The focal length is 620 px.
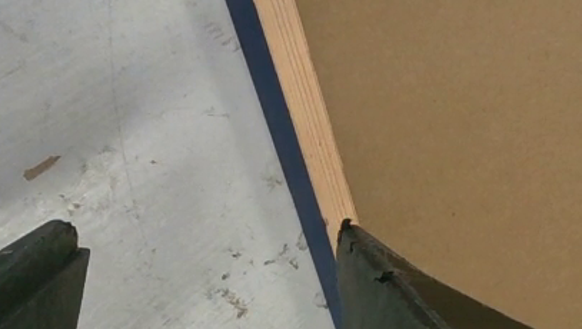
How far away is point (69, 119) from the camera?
190mm

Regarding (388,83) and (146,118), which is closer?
(146,118)

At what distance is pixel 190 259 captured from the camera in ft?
0.75

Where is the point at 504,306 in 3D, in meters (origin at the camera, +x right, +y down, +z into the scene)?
(0.097, 0.065, 0.295)

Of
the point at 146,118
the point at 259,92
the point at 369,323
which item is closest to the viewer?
the point at 369,323

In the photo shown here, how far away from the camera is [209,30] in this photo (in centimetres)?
21.1

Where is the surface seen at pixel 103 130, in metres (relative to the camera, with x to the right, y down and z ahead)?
(-0.061, -0.011, 0.197)

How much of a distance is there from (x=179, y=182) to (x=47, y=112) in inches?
2.09

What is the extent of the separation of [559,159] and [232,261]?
0.15 metres

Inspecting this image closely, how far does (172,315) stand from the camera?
0.752ft

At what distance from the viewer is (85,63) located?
189mm

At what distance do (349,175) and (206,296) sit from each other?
73mm

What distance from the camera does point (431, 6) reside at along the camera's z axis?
23.5 centimetres

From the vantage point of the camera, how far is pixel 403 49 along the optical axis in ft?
0.78

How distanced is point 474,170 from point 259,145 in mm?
93

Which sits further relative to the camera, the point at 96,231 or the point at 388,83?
the point at 388,83

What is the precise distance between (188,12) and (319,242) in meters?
0.10

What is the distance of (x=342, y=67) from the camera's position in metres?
0.23

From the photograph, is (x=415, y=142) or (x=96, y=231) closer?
(x=96, y=231)

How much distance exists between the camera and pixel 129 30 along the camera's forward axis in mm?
195

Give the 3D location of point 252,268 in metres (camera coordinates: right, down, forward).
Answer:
(-0.016, 0.041, 0.245)

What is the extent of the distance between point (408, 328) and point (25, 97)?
0.460ft

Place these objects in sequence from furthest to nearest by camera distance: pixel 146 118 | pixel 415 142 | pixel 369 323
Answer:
1. pixel 415 142
2. pixel 146 118
3. pixel 369 323
